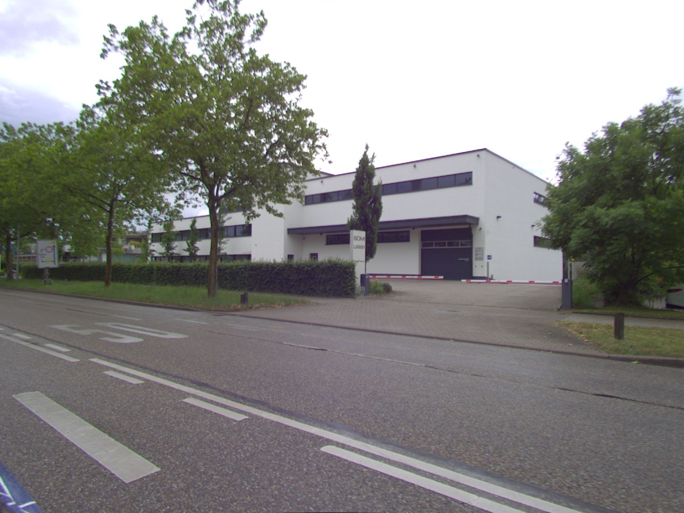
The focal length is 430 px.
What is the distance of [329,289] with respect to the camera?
20080 mm

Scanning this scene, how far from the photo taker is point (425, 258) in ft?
110

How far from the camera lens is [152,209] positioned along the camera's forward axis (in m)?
26.6

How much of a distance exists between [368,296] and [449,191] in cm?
1517

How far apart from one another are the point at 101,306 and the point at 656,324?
1973 cm

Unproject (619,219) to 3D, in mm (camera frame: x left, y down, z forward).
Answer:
(-7790, -1010, 12231)

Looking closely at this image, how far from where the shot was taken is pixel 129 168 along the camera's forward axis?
64.1 ft

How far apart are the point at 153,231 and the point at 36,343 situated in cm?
5818

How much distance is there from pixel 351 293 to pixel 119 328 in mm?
10854

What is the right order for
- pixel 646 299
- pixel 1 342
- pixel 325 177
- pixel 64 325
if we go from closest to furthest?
pixel 1 342
pixel 64 325
pixel 646 299
pixel 325 177

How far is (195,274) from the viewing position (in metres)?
26.9

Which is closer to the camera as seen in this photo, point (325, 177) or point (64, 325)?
point (64, 325)

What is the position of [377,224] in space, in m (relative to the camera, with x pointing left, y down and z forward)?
(-1.88, -1.66, 23.06)

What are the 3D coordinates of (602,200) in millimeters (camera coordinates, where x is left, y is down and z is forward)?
(-8344, -1741, 13903)

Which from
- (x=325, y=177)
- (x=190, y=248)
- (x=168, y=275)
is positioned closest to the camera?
(x=168, y=275)

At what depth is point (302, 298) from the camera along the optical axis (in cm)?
2036

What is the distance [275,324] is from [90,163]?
48.4 ft

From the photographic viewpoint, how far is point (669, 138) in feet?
48.0

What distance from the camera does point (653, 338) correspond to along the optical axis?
8876 millimetres

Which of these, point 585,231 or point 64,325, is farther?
point 585,231

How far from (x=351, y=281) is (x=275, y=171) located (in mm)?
5976

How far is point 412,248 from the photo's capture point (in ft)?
111

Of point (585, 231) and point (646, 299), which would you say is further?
point (646, 299)
